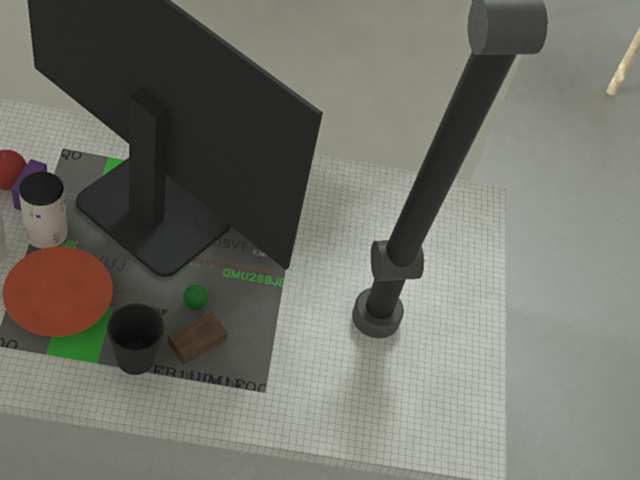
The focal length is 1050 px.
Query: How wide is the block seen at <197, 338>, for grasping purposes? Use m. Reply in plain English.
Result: Approximately 0.05 m.
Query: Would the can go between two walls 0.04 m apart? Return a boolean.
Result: False
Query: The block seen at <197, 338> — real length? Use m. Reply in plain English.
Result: Roughly 0.08 m at its longest.
